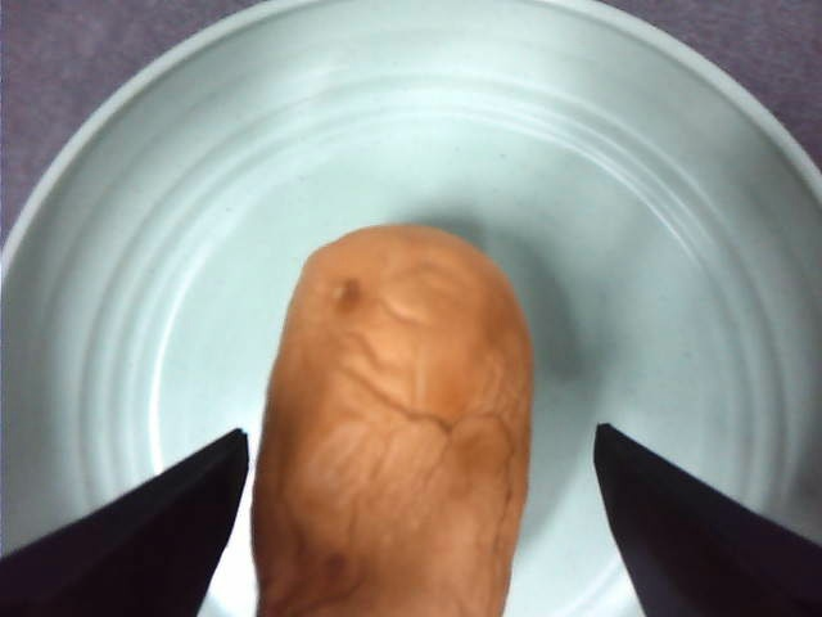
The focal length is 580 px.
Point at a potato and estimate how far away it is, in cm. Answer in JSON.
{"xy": [392, 481], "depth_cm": 9.2}
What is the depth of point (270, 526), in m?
0.10
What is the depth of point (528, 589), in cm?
14.0
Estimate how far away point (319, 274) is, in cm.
10.7
